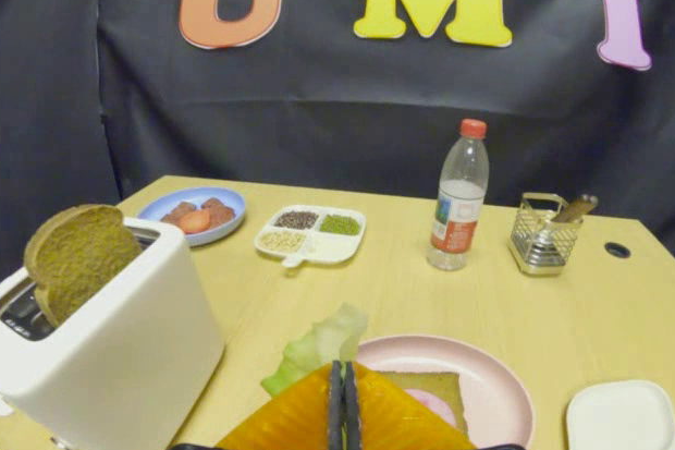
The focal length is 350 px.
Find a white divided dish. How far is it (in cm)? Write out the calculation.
Location: (298, 244)
Edge pixels: (256, 236), (363, 236)
Size in the image = 363 − 256 = 107 px
Physical size ≈ 16.2 cm
Distance from the camera = focal length × physical size ÷ size in the image = 350 × 16.2 ÷ 107 = 53.0 cm
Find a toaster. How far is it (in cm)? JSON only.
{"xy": [105, 375], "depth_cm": 14.6}
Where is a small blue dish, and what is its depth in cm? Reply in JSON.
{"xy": [192, 195], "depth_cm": 62.5}
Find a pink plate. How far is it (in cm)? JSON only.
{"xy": [496, 402], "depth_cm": 25.7}
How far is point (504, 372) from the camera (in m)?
0.28
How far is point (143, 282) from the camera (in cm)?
19.2
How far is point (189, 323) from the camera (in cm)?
24.8
